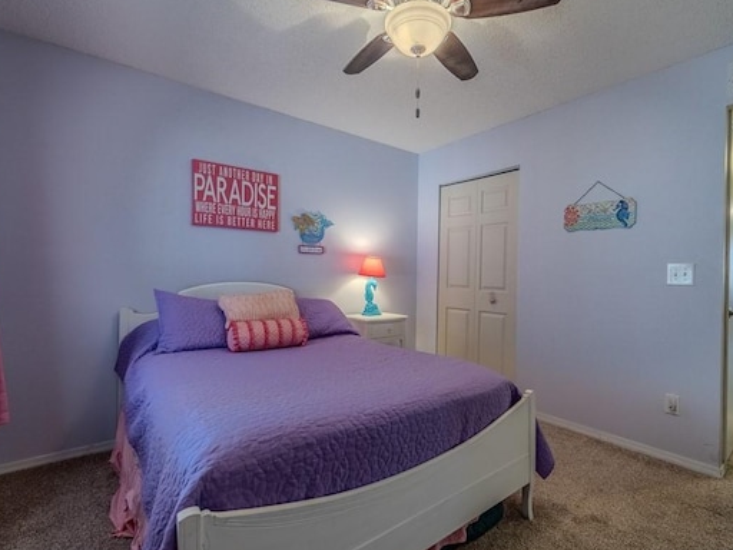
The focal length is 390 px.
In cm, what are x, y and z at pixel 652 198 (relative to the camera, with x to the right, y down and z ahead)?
(177, -47, 226)

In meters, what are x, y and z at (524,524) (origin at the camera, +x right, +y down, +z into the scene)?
(0.69, 1.08, 1.64)

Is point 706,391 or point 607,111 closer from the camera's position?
point 706,391

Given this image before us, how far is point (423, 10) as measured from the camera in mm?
1398

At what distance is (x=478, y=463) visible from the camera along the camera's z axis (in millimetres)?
1472

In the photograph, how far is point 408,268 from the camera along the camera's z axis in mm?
3962

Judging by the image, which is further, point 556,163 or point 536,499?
point 556,163

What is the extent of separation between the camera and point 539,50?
6.83 ft

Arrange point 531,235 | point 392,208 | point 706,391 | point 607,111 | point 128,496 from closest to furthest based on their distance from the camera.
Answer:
point 128,496 → point 706,391 → point 607,111 → point 531,235 → point 392,208

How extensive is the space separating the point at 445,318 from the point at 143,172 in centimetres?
272

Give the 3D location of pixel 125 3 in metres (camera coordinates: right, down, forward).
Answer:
(-1.15, -1.30, 1.94)

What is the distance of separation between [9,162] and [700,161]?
12.5ft

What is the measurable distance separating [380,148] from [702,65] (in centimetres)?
243

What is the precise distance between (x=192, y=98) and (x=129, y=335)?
1.62 m

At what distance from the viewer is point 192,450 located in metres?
1.06

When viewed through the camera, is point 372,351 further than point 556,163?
No

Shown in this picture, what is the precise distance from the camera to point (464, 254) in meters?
3.55

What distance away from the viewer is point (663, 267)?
7.23 ft

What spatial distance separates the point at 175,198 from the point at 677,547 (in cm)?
321

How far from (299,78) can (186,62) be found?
26.3 inches

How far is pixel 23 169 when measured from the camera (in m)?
2.24

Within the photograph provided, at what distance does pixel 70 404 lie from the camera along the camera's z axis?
2.37 meters

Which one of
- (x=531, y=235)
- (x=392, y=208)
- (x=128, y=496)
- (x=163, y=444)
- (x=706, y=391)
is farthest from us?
(x=392, y=208)
